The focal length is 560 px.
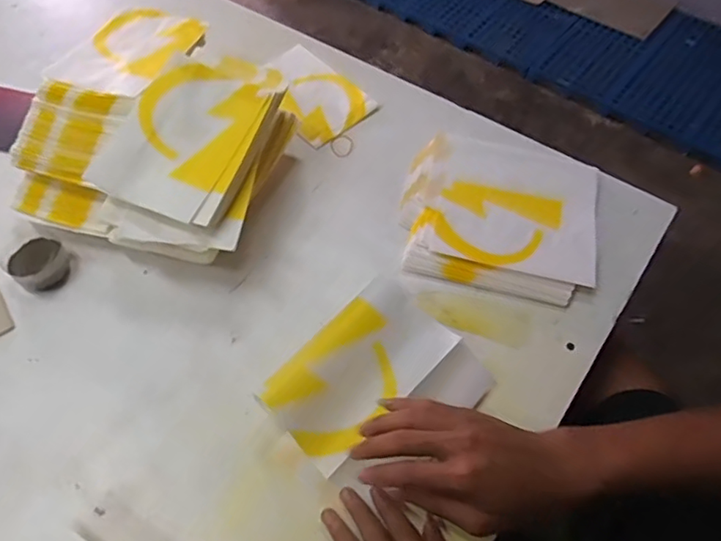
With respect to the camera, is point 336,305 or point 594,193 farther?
point 594,193

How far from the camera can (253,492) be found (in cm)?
49.0

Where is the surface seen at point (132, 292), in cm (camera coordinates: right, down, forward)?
(-24.5, 2.4, 59.1)

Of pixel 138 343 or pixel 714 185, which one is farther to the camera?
pixel 714 185

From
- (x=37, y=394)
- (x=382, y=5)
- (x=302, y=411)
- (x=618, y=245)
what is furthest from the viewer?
(x=382, y=5)

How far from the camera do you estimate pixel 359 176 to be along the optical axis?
0.693 metres

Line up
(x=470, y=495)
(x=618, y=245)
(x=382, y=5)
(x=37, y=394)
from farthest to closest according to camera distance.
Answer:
(x=382, y=5) > (x=618, y=245) > (x=37, y=394) > (x=470, y=495)

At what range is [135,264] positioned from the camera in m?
0.613

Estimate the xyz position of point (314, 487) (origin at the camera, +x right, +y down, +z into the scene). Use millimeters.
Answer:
(-41, 191, 493)

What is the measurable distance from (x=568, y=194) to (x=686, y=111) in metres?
1.475

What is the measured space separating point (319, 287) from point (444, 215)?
0.166 meters

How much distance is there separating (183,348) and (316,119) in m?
0.362

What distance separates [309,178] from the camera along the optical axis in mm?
690

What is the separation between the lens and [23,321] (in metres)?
0.573

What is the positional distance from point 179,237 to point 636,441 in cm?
43.2

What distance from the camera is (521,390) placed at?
546 mm

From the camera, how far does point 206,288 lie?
594 mm

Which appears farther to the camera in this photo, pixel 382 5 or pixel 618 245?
pixel 382 5

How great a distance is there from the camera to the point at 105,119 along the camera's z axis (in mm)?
575

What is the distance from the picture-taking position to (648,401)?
2.082 feet

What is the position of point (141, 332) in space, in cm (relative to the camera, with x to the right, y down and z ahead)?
(-22.5, 6.4, 56.4)

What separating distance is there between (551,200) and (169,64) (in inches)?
17.59

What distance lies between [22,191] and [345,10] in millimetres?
1839
